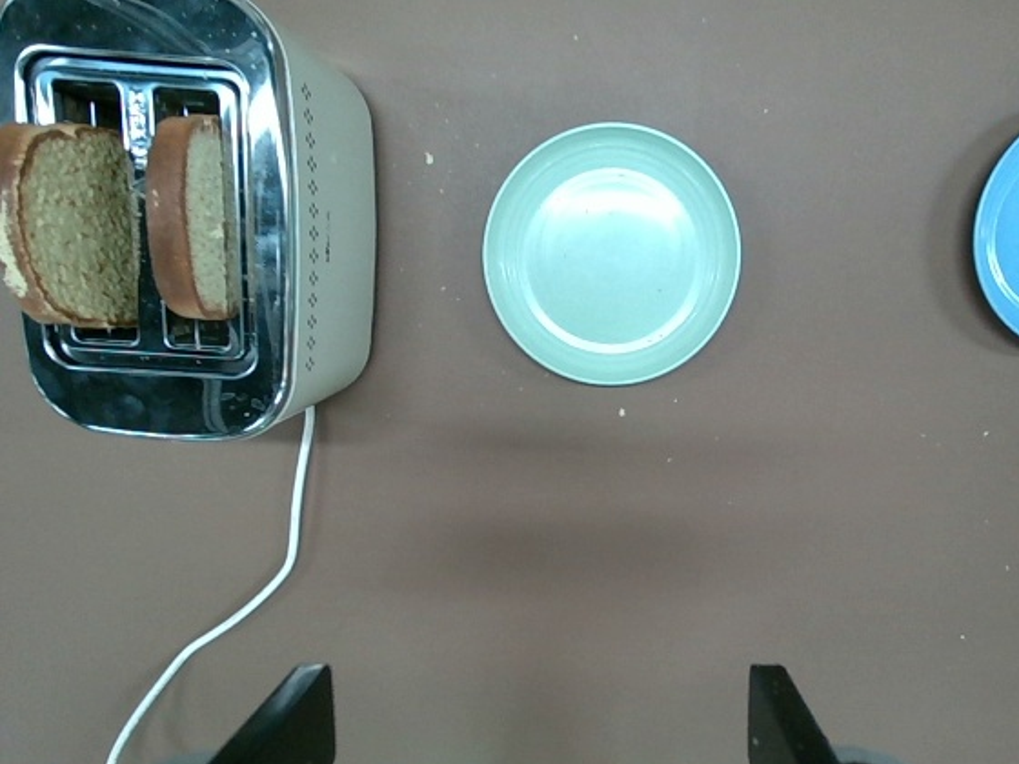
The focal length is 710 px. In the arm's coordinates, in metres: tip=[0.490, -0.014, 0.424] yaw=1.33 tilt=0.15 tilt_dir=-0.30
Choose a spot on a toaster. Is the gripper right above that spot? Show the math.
Toaster: pixel (128, 50)
Going straight down, the gripper lands at: (579, 369)
Offset right in the picture ≈ -0.225 m
Offset up in the picture ≈ 0.201 m
Picture right, in the arm's axes = (cos(yaw), sin(yaw)) = (cos(1.33), sin(1.33)) = (0.238, 0.971)
Picture up, in the arm's axes = (-sin(yaw), cos(yaw)) = (-0.971, 0.238)
Move = offset right * picture right + offset up * picture up = -0.225 * (0.238, 0.971) + 0.201 * (-0.971, 0.238) = (-0.249, -0.171) m
Goal = tip + move = (0.490, -0.014) + (-0.249, -0.171) = (0.241, -0.185) m
Distance to move = sqrt((-0.249)^2 + (-0.171)^2) = 0.302 m
Lined up (within 0.02 m)? 0.302 >= 0.02, so no
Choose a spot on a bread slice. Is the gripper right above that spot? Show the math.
Bread slice: pixel (66, 173)
Going straight down, the gripper lands at: (579, 369)
Offset right in the picture ≈ -0.255 m
Offset up in the picture ≈ 0.139 m
Picture right, in the arm's axes = (cos(yaw), sin(yaw)) = (cos(1.33), sin(1.33)) = (0.238, 0.971)
Picture up, in the arm's axes = (-sin(yaw), cos(yaw)) = (-0.971, 0.238)
Move = offset right * picture right + offset up * picture up = -0.255 * (0.238, 0.971) + 0.139 * (-0.971, 0.238) = (-0.196, -0.215) m
Goal = tip + move = (0.490, -0.014) + (-0.196, -0.215) = (0.294, -0.229) m
Distance to move = sqrt((-0.196)^2 + (-0.215)^2) = 0.291 m
Lined up (within 0.02 m)? 0.291 >= 0.02, so no
